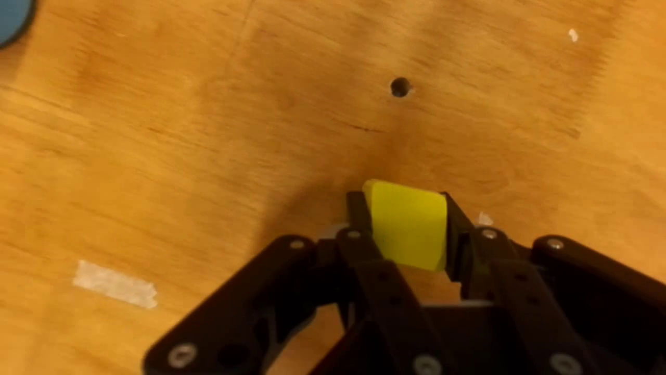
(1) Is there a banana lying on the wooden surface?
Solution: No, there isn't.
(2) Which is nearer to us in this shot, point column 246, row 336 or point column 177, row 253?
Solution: point column 246, row 336
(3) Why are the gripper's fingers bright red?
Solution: They aren't red; they're black.
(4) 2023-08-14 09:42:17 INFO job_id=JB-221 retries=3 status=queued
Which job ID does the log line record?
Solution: The log line records job ID JB-221.
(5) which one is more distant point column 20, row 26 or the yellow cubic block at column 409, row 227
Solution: point column 20, row 26
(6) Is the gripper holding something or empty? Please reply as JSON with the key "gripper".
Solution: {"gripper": "holding something"}
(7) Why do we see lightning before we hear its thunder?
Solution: Light travels much faster than sound, so the flash reaches us first.
